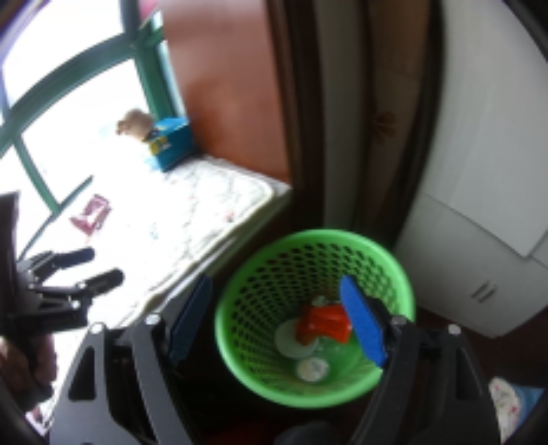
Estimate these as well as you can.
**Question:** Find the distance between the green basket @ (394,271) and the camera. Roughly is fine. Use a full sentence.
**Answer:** In camera coordinates, the green basket @ (394,271) has a depth of 26 cm.

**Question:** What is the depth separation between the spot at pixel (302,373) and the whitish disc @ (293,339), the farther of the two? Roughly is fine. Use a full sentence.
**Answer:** Relative to the spot at pixel (302,373), the whitish disc @ (293,339) is further back by 6 cm.

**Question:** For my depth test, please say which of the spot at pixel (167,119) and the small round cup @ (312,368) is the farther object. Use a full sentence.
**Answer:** Between the spot at pixel (167,119) and the small round cup @ (312,368), the more distant from the lens is the spot at pixel (167,119).

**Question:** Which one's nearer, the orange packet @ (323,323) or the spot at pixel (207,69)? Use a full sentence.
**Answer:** Checking the orange packet @ (323,323) against the spot at pixel (207,69), the one with less depth is the spot at pixel (207,69).

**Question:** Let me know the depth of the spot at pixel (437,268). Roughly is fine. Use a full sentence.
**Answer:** From where the picture was taken, the spot at pixel (437,268) is about 48 cm away.

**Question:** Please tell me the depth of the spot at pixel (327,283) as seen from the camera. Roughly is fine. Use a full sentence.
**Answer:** The spot at pixel (327,283) appears at a camera distance of 42 cm.

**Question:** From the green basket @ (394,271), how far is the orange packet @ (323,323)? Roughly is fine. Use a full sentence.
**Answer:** The Euclidean distance from the green basket @ (394,271) to the orange packet @ (323,323) measures 19 cm.

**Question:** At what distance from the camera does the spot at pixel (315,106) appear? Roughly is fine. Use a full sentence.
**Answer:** Seen from the camera, the spot at pixel (315,106) lies at a depth of 28 cm.

